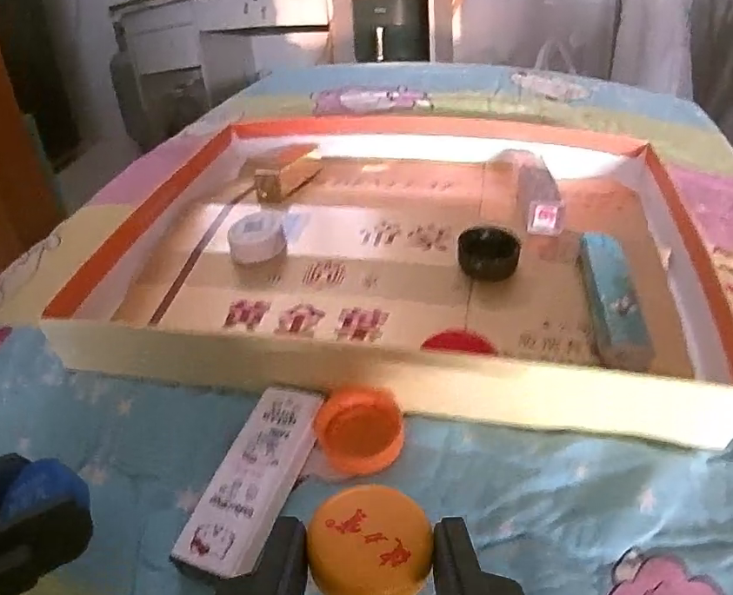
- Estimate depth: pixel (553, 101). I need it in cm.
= 49.3
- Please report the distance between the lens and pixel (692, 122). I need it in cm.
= 47.6
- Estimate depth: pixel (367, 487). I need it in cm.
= 12.0
